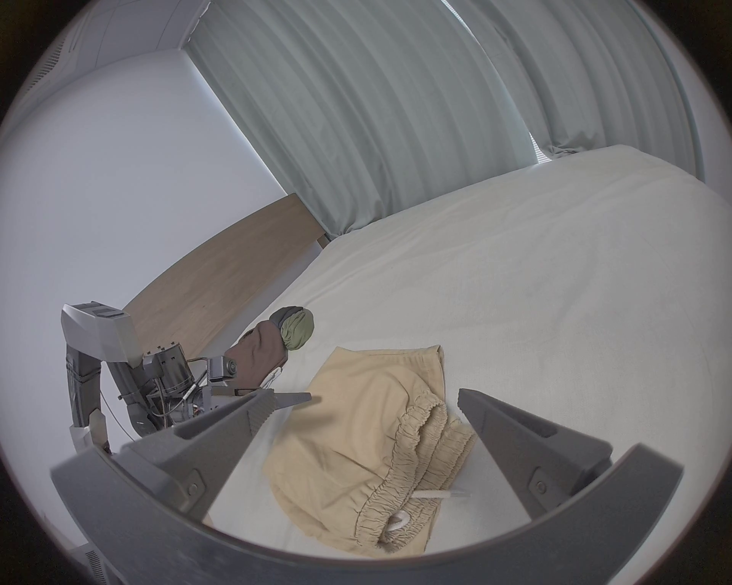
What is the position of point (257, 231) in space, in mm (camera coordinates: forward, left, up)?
(1085, 650, 373)

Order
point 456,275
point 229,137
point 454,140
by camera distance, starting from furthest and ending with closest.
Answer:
point 229,137, point 454,140, point 456,275

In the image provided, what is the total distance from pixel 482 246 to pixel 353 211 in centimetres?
106.1

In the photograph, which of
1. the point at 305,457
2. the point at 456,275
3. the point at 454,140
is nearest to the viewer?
the point at 305,457

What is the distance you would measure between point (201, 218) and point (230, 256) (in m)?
0.300

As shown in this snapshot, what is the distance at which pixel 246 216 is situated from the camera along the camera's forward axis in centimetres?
109.7

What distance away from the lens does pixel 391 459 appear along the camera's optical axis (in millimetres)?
172

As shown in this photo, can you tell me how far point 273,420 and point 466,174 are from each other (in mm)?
1281

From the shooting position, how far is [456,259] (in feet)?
1.409

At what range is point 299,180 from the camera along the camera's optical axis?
1.274m

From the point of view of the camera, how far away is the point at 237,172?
1.072 meters

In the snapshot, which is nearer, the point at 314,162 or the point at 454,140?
the point at 454,140

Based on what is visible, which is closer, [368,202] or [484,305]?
[484,305]

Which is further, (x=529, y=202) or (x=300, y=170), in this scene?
(x=300, y=170)

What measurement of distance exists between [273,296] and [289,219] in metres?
0.557

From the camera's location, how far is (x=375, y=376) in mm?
253

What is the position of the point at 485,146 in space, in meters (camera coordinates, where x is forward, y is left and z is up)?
(0.753, -0.606, 0.734)

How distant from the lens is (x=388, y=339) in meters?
0.353

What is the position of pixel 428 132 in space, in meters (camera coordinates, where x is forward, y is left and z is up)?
(0.816, -0.326, 0.827)

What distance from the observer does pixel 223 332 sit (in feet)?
2.785

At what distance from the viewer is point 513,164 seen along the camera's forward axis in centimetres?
74.0

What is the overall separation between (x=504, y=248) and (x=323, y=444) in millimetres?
479

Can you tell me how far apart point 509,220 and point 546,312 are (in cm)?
33.9
